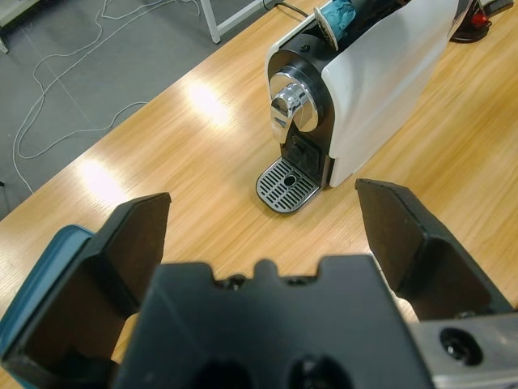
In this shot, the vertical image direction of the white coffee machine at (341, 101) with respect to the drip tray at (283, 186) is up.
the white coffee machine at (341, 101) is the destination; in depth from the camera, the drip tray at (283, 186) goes closer
